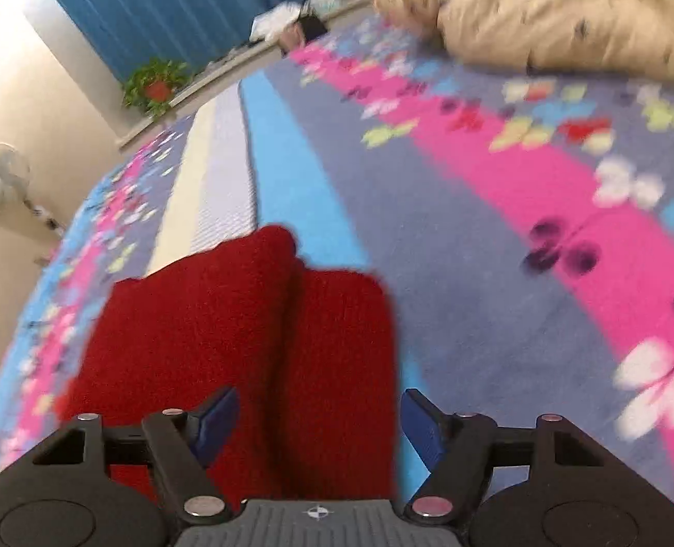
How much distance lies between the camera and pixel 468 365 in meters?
0.232

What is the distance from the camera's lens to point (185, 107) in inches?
71.48

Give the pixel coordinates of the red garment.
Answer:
[246,345]

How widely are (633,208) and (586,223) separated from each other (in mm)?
51

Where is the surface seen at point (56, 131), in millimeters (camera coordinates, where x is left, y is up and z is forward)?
(1535, 832, 1628)

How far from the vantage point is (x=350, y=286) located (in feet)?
0.986

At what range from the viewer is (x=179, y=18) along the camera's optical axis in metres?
1.976

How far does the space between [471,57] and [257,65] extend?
1.545 metres

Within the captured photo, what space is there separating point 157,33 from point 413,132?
2.422m

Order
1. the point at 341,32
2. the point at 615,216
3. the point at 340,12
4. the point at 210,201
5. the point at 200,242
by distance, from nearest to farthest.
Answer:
the point at 615,216 → the point at 200,242 → the point at 210,201 → the point at 341,32 → the point at 340,12

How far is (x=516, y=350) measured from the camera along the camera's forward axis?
0.224 m

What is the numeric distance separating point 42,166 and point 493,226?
2.344m

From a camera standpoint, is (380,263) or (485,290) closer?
(485,290)

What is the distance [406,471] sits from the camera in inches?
7.86

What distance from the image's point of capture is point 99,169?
1.855 metres

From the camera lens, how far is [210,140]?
3.066 ft

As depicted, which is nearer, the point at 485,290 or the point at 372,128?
the point at 485,290

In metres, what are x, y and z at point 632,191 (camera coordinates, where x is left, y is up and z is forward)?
(-0.260, 0.077, 0.262)
